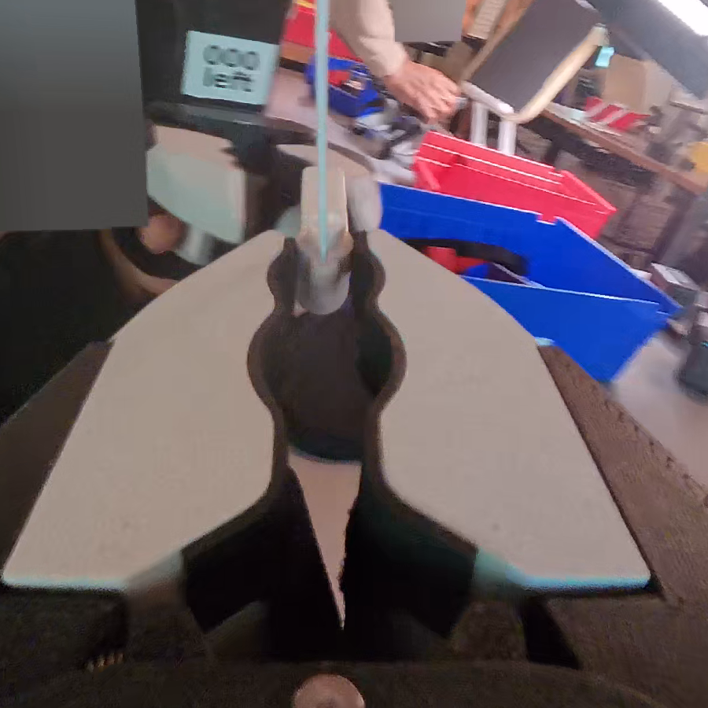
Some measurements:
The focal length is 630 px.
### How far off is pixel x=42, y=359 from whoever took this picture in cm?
36.8 centimeters

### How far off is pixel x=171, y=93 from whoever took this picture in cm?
27.7 centimeters

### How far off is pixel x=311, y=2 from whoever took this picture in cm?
209.4 centimeters

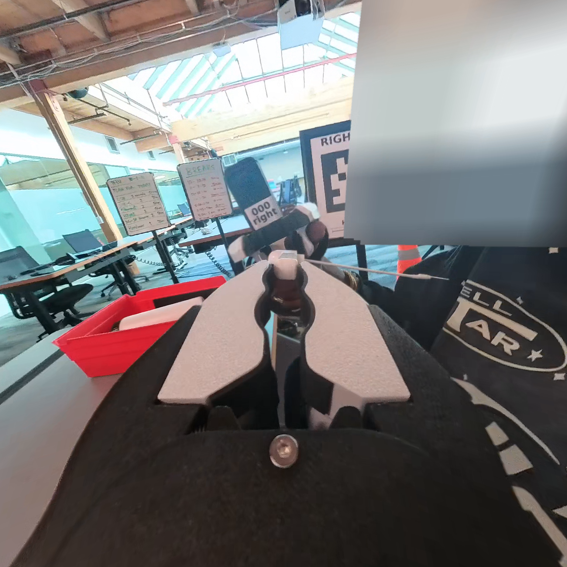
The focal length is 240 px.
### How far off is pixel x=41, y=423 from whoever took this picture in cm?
42.3 centimeters

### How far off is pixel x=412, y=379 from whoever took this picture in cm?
6.7 centimeters

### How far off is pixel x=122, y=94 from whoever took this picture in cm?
471.5 centimeters

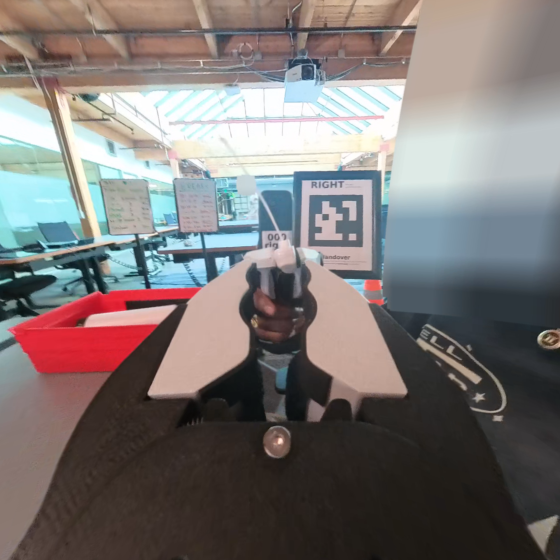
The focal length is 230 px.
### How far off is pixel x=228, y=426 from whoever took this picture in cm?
5.2 centimeters

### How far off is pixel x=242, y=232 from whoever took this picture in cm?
296.0 centimeters

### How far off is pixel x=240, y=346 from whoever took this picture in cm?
7.6 centimeters

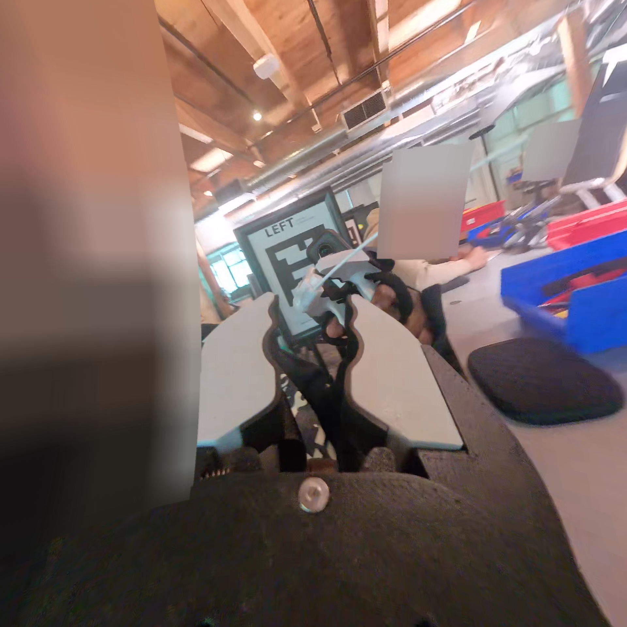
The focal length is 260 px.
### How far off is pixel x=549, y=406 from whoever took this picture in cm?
29.7 centimeters

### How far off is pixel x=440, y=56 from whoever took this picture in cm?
395.9 centimeters

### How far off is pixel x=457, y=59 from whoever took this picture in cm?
362.8 centimeters

